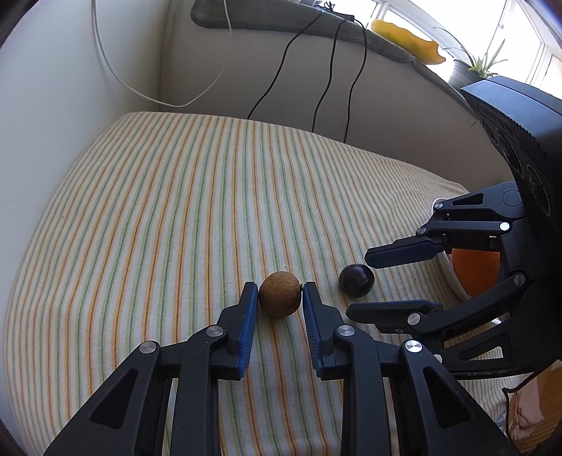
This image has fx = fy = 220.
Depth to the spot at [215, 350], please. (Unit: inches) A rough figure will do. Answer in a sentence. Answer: The spot at [215, 350] has a depth from the camera of 3 in.
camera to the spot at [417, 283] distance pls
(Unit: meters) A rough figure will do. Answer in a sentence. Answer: In camera coordinates, the spot at [417, 283] has a depth of 0.18 m.
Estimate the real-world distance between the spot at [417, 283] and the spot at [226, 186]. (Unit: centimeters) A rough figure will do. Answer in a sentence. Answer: The spot at [417, 283] and the spot at [226, 186] are 19 cm apart.
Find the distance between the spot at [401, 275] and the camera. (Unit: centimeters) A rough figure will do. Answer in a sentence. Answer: The camera sees the spot at [401, 275] at a depth of 18 cm.
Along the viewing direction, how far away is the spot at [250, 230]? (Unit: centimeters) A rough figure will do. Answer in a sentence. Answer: Relative to the camera, the spot at [250, 230] sits at a depth of 16 cm.
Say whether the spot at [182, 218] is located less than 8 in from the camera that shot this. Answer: yep
